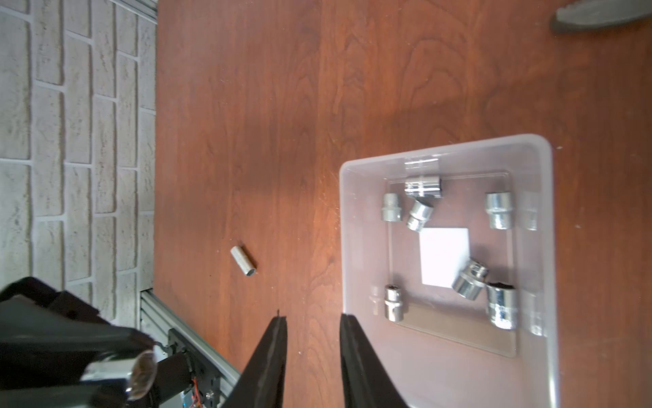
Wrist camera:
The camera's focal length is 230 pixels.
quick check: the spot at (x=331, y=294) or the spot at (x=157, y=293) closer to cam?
the spot at (x=331, y=294)

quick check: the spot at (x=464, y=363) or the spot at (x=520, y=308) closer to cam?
the spot at (x=520, y=308)

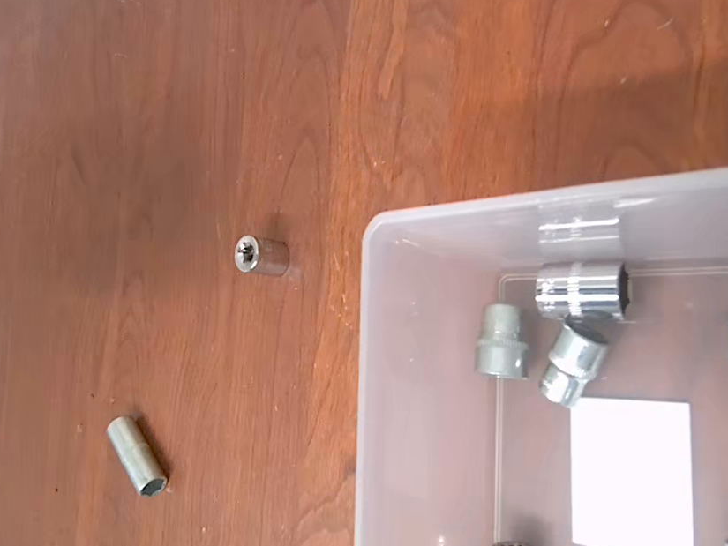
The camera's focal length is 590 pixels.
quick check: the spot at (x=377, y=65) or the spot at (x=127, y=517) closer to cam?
the spot at (x=377, y=65)

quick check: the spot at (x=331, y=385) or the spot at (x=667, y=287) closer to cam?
the spot at (x=667, y=287)

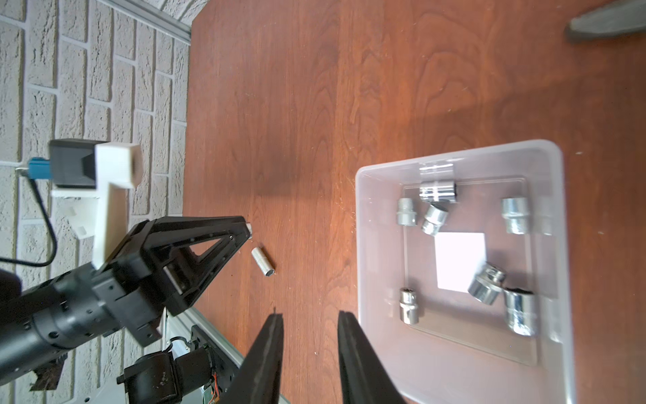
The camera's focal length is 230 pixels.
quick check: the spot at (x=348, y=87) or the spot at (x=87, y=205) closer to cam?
the spot at (x=87, y=205)

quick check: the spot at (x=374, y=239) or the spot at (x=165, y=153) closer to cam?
the spot at (x=374, y=239)

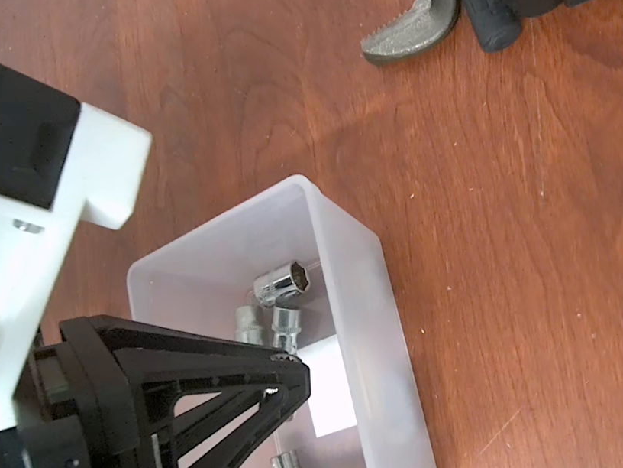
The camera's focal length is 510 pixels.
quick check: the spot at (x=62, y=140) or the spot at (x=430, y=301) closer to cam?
the spot at (x=62, y=140)

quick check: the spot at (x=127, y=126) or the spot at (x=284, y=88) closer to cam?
the spot at (x=127, y=126)

